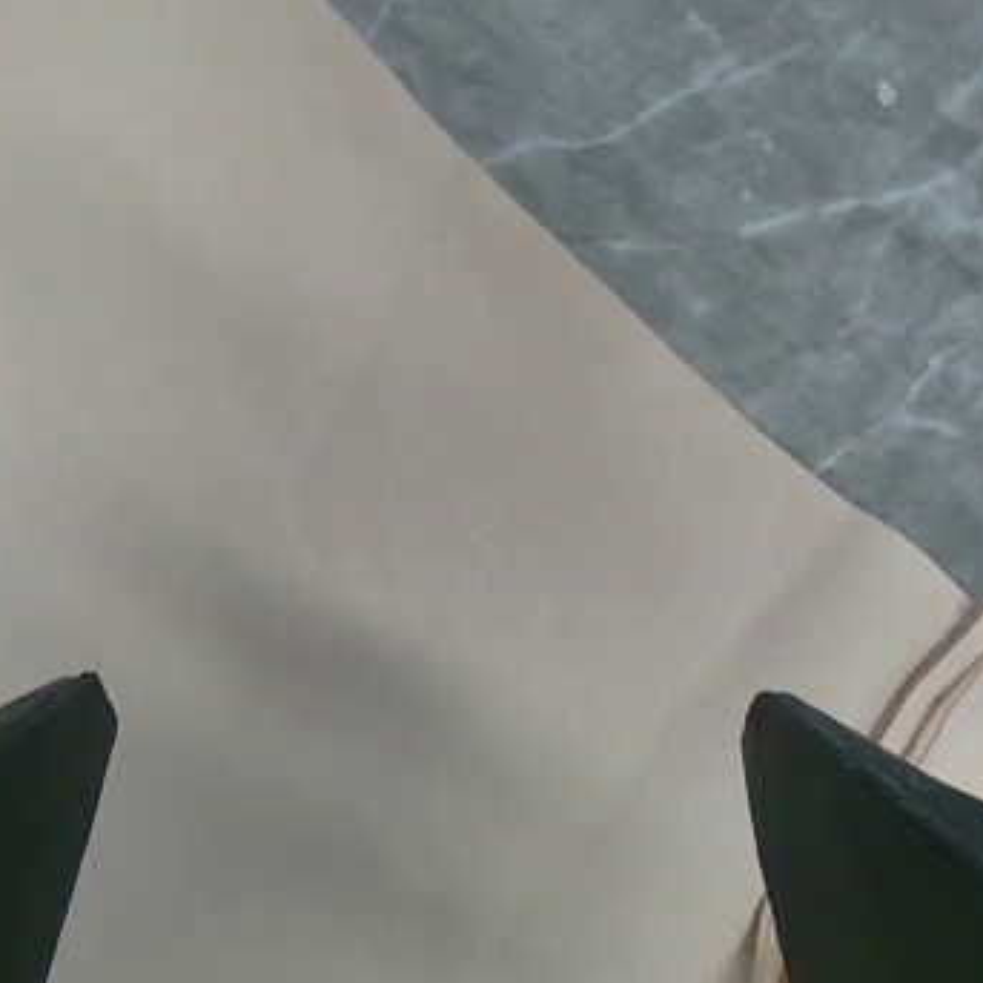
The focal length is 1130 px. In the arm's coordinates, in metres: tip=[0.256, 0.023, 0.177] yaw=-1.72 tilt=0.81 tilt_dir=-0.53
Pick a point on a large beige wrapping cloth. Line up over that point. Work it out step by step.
Large beige wrapping cloth: pixel (32, 310)
Where the gripper would land: (224, 556)
Gap right in the picture ≈ -0.046 m
Gap up in the picture ≈ 0.063 m
Picture right, in the arm's axes = (cos(yaw), sin(yaw)) = (cos(-1.72), sin(-1.72)) = (-0.149, -0.989)
Picture up, in the arm's axes = (-sin(yaw), cos(yaw)) = (0.989, -0.149)
Move = gap right · picture right + gap up · picture up = -0.046 · (-0.149, -0.989) + 0.063 · (0.989, -0.149) = (0.069, 0.036) m
Target = tip + move = (0.256, 0.023) + (0.069, 0.036) = (0.325, 0.059) m
Distance to move = √(0.069² + 0.036²) = 0.078 m
Lined up before the move (within 0.02 m)? 0.078 ≥ 0.02, so no
